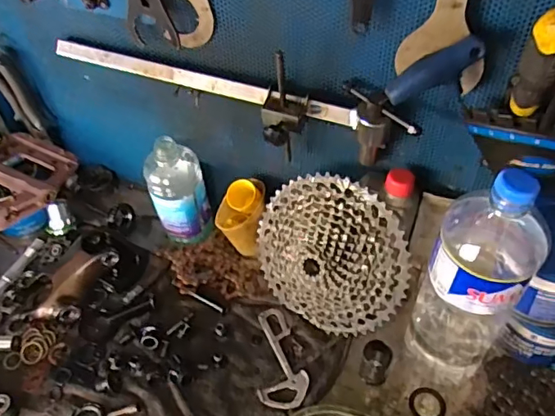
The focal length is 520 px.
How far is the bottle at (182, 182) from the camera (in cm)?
70.6
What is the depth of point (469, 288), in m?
0.467
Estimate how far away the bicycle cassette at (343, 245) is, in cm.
61.3
